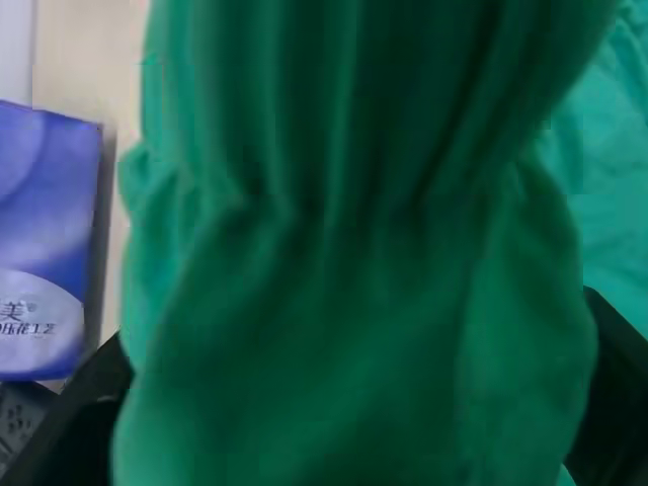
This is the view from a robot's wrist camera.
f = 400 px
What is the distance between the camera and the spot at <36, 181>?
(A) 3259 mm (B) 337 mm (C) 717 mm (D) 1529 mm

B

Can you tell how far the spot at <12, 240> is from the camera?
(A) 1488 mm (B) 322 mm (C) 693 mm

B

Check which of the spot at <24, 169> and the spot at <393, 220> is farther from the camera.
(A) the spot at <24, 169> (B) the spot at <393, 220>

A

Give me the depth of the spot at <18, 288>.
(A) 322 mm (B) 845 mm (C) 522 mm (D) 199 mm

A

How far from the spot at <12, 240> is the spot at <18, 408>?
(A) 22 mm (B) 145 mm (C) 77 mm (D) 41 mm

B

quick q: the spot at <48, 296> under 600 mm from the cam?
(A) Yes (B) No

A

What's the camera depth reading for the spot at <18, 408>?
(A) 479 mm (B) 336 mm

B

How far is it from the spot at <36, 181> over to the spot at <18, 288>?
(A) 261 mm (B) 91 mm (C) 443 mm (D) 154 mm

B

